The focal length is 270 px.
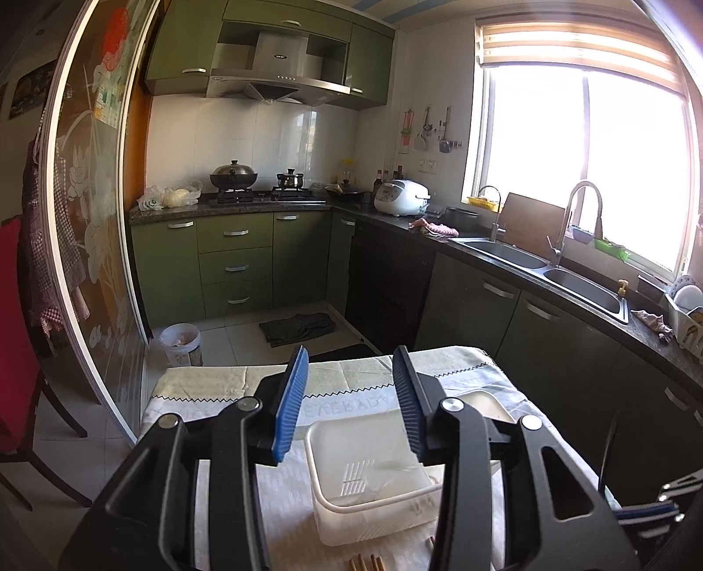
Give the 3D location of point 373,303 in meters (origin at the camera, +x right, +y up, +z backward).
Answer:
(0.134, -0.087, -1.498)

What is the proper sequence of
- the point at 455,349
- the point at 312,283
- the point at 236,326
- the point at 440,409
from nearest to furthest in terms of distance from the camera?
the point at 440,409, the point at 455,349, the point at 236,326, the point at 312,283

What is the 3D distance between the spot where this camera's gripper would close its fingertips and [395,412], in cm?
6.9

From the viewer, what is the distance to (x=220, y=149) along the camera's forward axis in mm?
1626

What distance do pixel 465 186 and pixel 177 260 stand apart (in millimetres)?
1760

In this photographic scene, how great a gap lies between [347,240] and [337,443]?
1.52 meters

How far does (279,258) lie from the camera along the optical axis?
65.92 inches

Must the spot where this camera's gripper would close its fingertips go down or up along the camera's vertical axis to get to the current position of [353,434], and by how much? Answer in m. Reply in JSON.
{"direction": "down", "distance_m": 0.058}

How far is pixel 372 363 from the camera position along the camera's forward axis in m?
0.45

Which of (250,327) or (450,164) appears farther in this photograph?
(250,327)

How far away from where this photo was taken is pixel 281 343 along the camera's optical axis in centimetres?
160.5

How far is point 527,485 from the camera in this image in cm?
4.4

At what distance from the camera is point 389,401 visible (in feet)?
1.21

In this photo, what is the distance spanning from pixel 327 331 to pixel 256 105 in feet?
5.76

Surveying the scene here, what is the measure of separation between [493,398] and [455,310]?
89.5cm

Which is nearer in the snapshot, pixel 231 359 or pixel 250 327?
pixel 231 359

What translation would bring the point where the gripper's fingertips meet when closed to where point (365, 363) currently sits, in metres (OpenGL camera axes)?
(0.028, -0.093, -0.314)

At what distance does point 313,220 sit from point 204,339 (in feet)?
3.38

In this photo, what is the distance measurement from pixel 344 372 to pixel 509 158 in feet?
5.17

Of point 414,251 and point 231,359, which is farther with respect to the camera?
point 231,359

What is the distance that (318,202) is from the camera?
5.559 ft

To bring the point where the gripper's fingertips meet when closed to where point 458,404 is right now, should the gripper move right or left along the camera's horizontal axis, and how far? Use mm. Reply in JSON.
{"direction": "right", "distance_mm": 35}

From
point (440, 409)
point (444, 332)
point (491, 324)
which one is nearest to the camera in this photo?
point (440, 409)

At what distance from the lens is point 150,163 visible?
1.37 metres

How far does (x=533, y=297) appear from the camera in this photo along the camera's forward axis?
720 mm

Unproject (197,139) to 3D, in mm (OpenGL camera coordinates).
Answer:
(-1087, 1065, -1496)

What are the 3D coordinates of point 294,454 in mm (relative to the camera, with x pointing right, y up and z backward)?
(-65, -197, -273)
